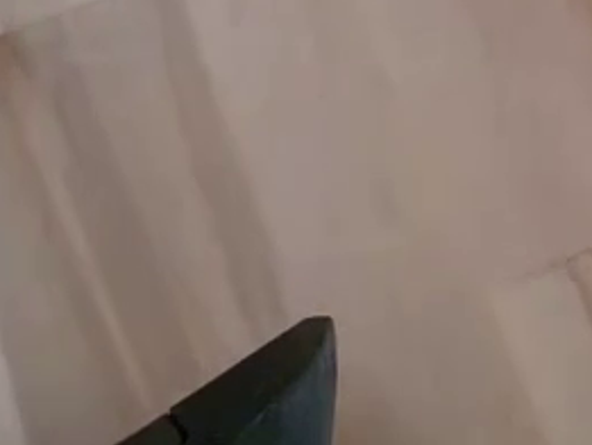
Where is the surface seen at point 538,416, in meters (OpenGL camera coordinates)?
(0.046, -0.037, -0.134)

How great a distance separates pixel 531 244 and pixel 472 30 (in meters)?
0.05

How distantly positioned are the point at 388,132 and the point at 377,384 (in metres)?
0.05

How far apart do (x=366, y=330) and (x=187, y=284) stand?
0.04 meters

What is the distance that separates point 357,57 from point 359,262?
0.141 feet

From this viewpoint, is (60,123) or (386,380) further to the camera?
(60,123)

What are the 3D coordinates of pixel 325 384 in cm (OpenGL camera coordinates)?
(0.4, -2.2, -9.9)

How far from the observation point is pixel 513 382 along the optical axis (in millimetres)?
136

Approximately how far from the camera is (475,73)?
0.15 metres

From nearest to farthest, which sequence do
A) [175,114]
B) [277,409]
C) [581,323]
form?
1. [277,409]
2. [581,323]
3. [175,114]

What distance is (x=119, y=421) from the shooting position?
0.14m

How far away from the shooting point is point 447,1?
0.15 meters

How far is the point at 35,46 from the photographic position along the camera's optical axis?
0.16 meters

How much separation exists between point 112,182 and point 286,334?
6.8 cm

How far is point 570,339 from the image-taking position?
136mm

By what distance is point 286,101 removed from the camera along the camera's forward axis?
0.15 metres

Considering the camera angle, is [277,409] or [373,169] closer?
[277,409]

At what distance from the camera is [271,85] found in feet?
0.51

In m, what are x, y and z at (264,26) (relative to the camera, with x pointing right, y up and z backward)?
(-0.006, 0.041, -0.158)

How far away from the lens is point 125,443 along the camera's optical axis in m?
0.07

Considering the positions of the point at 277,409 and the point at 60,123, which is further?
the point at 60,123

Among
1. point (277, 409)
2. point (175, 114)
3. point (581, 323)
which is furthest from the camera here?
point (175, 114)
